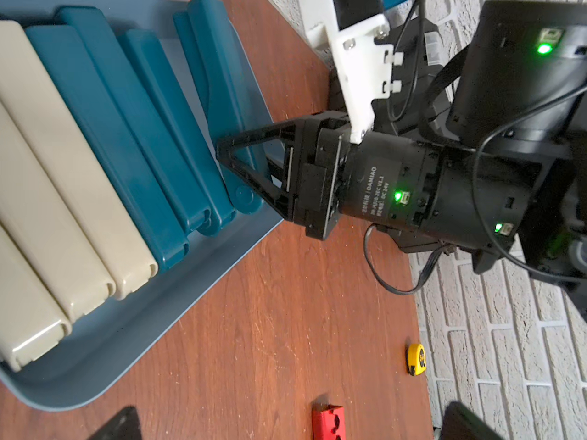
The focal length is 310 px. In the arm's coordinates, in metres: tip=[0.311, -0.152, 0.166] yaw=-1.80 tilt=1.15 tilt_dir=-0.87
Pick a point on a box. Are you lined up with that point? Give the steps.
Box: at (154, 333)
Spot straight below the gripper: (83, 388)
Error right in the image ~ 0.016 m
Error up in the image ~ 0.028 m
Image right, in the arm's axes = (cos(yaw), sin(yaw)) = (cos(-1.80), sin(-1.80)) = (-0.227, -0.974)
Image up, in the arm's axes = (-sin(yaw), cos(yaw)) = (0.974, -0.227)
Move = error right * image right + error up * image up = 0.016 * (-0.227, -0.974) + 0.028 * (0.974, -0.227) = (0.024, -0.022) m
Target = tip + move = (0.311, -0.152) + (0.024, -0.022) = (0.335, -0.174) m
Length of the move = sqrt(0.024**2 + (-0.022)**2) = 0.033 m
Lined up (within 0.02 m)? 0.033 >= 0.02, so no
